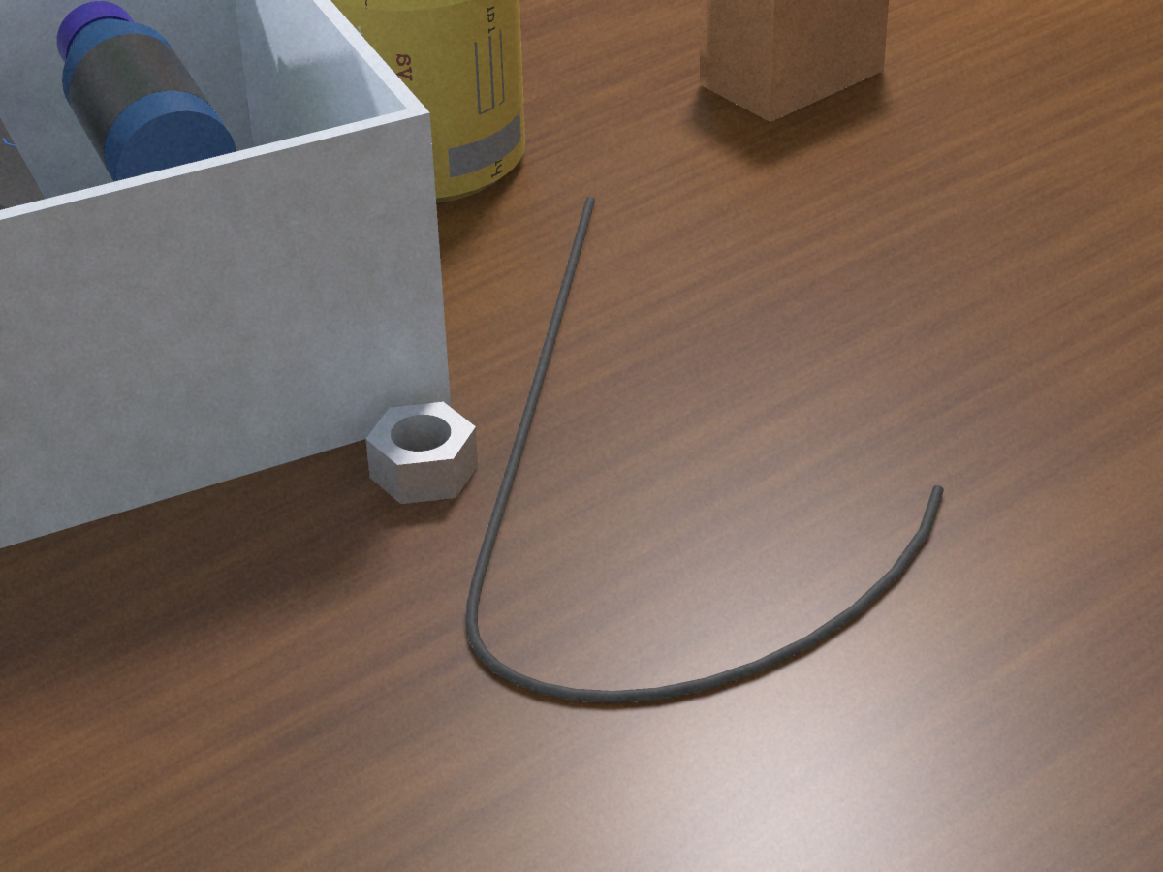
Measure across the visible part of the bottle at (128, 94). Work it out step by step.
Real size ≈ 4.1 cm
Edges: (80, 123), (183, 63)
Size in the image = √((183 − 80)² + (123 − 63)²) = 119 px
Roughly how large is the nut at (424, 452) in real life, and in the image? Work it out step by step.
Real size ≈ 3.6 cm
Edges: (368, 458), (476, 447)
Size in the image = √((476 − 368)² + (458 − 447)²) = 109 px
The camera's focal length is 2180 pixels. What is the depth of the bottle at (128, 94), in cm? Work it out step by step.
Distance from the camera = focal length × real size ÷ size in the image = 2180 × 4.1 ÷ 119 = 75.1 cm
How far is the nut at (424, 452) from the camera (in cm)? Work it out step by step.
Distance from the camera = focal length × real size ÷ size in the image = 2180 × 3.6 ÷ 109 = 72.0 cm
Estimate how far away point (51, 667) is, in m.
0.671
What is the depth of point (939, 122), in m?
0.925
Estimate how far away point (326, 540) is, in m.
0.716
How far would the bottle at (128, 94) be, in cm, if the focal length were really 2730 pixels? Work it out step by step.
Distance from the camera = focal length × real size ÷ size in the image = 2730 × 4.1 ÷ 119 = 94.1 cm
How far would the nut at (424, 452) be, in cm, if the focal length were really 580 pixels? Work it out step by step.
Distance from the camera = focal length × real size ÷ size in the image = 580 × 3.6 ÷ 109 = 19.2 cm
